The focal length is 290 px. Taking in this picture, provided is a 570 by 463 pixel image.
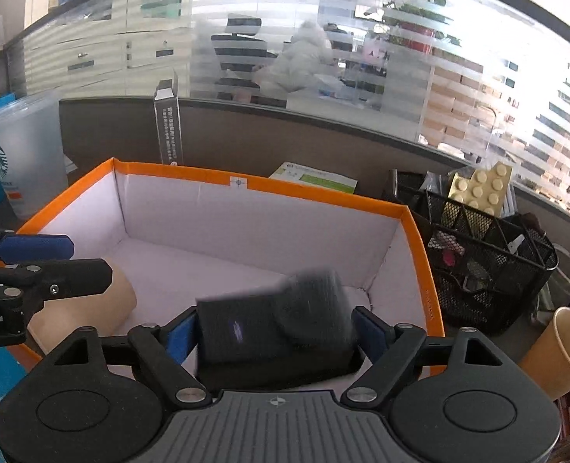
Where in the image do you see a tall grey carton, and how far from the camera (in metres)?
[168,128], 0.303 metres

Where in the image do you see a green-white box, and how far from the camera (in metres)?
[317,178], 0.318 metres

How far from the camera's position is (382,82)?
0.862ft

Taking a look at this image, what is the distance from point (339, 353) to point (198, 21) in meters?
0.382

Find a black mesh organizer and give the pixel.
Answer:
(492, 264)

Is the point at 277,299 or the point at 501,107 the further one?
the point at 501,107

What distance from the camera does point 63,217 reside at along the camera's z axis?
0.634 ft

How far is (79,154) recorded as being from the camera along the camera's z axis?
47.6 centimetres

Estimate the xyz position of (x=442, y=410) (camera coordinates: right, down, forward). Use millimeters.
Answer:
(34, 37, 46)

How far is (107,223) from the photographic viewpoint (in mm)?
262

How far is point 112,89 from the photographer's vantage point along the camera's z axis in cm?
38.2

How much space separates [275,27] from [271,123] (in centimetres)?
11.7

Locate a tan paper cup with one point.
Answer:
(562, 345)

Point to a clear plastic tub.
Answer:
(22, 155)

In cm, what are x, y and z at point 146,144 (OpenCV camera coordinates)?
(-21.4, -13.7, 40.1)

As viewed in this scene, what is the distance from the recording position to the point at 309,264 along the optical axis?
10.56 inches

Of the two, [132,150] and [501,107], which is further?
[132,150]

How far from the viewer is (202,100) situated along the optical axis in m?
0.339

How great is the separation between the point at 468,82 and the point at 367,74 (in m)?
0.109

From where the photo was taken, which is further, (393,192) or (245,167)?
(245,167)

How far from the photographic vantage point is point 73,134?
0.455 metres

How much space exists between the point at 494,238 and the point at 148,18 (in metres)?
0.513
